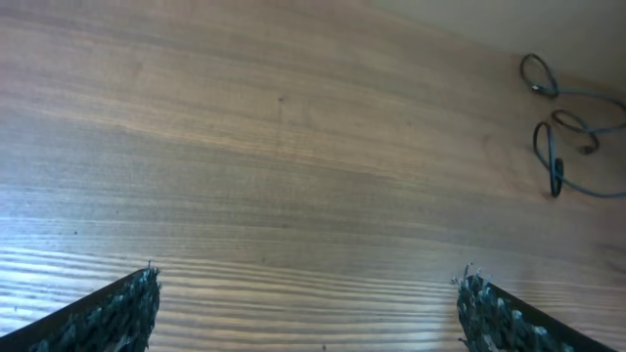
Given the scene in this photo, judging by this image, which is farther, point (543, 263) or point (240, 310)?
point (543, 263)

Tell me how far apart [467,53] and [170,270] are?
0.655 m

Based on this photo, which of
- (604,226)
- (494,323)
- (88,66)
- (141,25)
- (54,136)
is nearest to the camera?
(494,323)

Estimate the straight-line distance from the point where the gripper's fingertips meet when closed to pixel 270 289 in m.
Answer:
0.199

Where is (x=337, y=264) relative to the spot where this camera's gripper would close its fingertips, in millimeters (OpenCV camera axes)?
(25, 52, 217)

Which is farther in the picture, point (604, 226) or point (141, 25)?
point (604, 226)

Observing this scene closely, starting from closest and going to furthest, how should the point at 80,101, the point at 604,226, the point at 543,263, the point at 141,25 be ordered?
the point at 80,101
the point at 141,25
the point at 543,263
the point at 604,226

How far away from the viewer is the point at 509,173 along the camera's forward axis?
48.2cm

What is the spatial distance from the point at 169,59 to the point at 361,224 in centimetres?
29.2

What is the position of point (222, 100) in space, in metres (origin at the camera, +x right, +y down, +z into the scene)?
(-0.106, -0.089, 0.367)

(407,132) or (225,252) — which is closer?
(225,252)

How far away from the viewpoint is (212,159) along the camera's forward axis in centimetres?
32.4

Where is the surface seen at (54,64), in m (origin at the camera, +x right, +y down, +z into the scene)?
(-0.263, -0.114, 0.317)

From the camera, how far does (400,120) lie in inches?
17.94

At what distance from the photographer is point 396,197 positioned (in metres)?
0.382

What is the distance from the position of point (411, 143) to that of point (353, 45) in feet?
0.639

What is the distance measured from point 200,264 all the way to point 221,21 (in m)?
0.334

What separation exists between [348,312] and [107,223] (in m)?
0.224

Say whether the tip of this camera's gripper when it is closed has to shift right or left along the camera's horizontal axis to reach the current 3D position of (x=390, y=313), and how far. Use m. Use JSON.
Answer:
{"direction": "right", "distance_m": 0.075}

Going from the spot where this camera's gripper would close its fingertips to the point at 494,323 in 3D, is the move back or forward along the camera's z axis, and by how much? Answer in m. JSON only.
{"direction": "back", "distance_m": 0.017}

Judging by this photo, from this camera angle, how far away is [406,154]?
42.5cm

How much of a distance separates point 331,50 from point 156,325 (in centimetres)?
42.0

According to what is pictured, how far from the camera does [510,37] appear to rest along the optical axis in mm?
674

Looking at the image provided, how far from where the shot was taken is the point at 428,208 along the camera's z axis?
0.389 metres

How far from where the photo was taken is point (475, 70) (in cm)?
60.9

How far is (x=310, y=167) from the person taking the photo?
1.182 ft

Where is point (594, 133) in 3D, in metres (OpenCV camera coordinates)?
(0.579, -0.090, 0.648)
